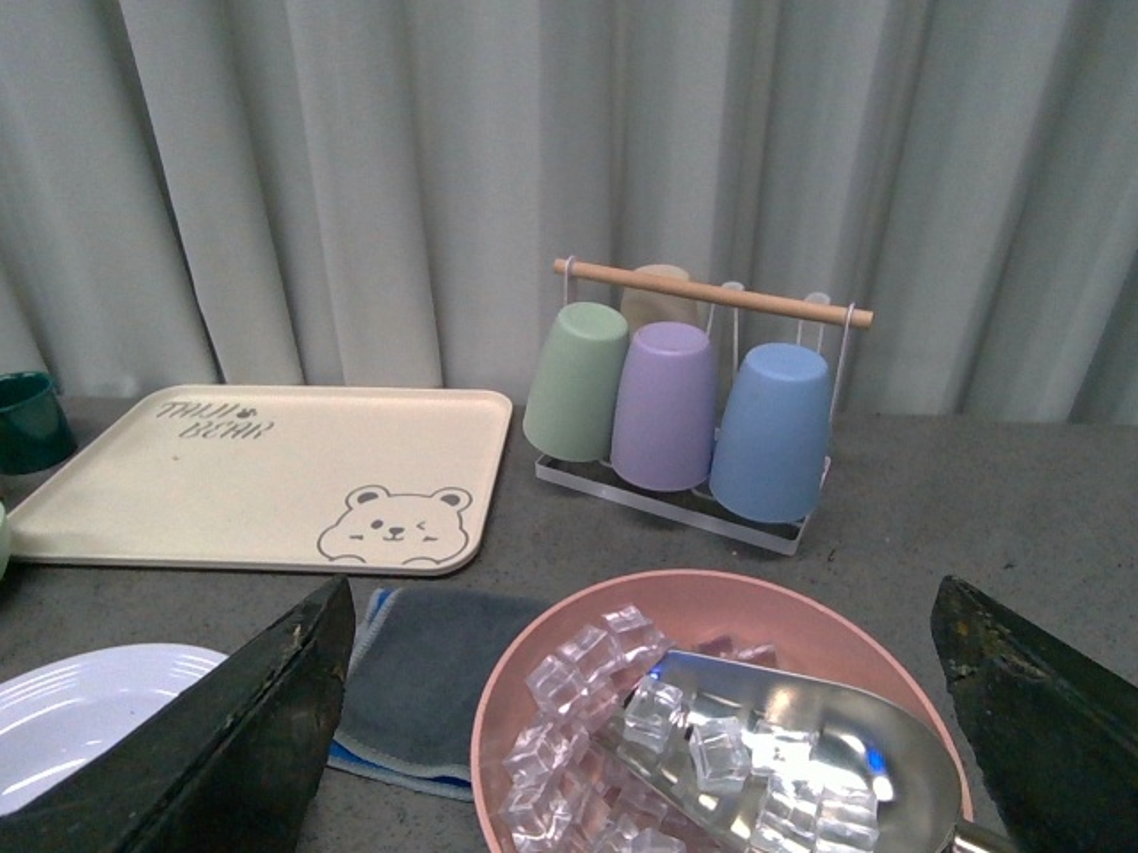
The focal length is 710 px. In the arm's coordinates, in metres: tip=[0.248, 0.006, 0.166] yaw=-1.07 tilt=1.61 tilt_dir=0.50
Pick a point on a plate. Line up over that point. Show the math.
Plate: at (64, 711)
Where the gripper would land: below the image
Gap right in the image: about -0.296 m
Gap up in the image: about 0.194 m
Image right, in the arm's axes = (cos(yaw), sin(yaw)) = (cos(-1.07), sin(-1.07)) = (0.480, -0.877)
Image up, in the arm's axes = (-sin(yaw), cos(yaw)) = (0.877, 0.480)
Move = gap right * image right + gap up * image up = -0.296 * (0.480, -0.877) + 0.194 * (0.877, 0.480) = (0.028, 0.353) m
New position = tip + move = (0.248, 0.006) + (0.028, 0.353) = (0.276, 0.359) m
Length of the move = sqrt(0.028^2 + 0.353^2) = 0.354 m
Already lined up (within 0.02 m)? 0.354 >= 0.02, so no
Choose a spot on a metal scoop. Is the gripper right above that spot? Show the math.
Metal scoop: at (872, 745)
Where the gripper would land: below the image
Gap right in the image: about 0.114 m
Gap up in the image: about 0.122 m
Image right, in the arm's axes = (cos(yaw), sin(yaw)) = (cos(-1.07), sin(-1.07)) = (0.480, -0.877)
Image up, in the arm's axes = (-sin(yaw), cos(yaw)) = (0.877, 0.480)
Move = gap right * image right + gap up * image up = 0.114 * (0.480, -0.877) + 0.122 * (0.877, 0.480) = (0.162, -0.041) m
New position = tip + move = (0.248, 0.006) + (0.162, -0.041) = (0.410, -0.035) m
Length of the move = sqrt(0.162^2 + (-0.041)^2) = 0.167 m
Lined up (within 0.02 m)? 0.167 >= 0.02, so no
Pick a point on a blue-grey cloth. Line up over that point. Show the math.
Blue-grey cloth: at (432, 640)
Where the gripper would land: below the image
Gap right in the image: about -0.103 m
Gap up in the image: about 0.256 m
Image right, in the arm's axes = (cos(yaw), sin(yaw)) = (cos(-1.07), sin(-1.07)) = (0.480, -0.877)
Image up, in the arm's axes = (-sin(yaw), cos(yaw)) = (0.877, 0.480)
Move = gap right * image right + gap up * image up = -0.103 * (0.480, -0.877) + 0.256 * (0.877, 0.480) = (0.175, 0.213) m
New position = tip + move = (0.248, 0.006) + (0.175, 0.213) = (0.423, 0.219) m
Length of the move = sqrt(0.175^2 + 0.213^2) = 0.276 m
Already lined up (within 0.02 m)? 0.276 >= 0.02, so no
